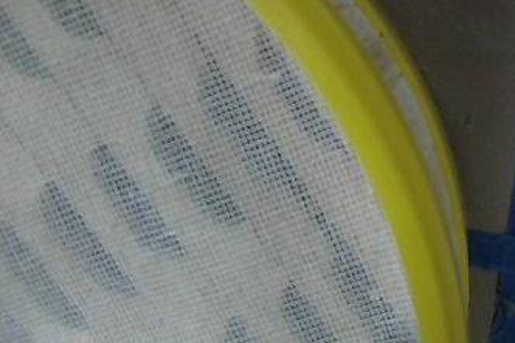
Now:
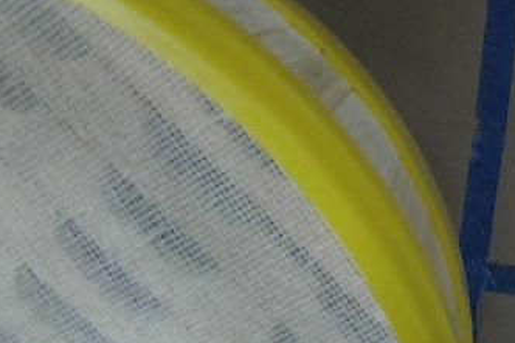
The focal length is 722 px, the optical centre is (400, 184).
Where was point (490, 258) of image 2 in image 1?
out of view
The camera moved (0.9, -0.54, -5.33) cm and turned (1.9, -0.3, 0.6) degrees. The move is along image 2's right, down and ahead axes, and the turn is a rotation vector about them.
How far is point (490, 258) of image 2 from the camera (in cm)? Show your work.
Same point in image 1: out of view, so can't triangulate
Depth by eye ≈ 23.3 cm
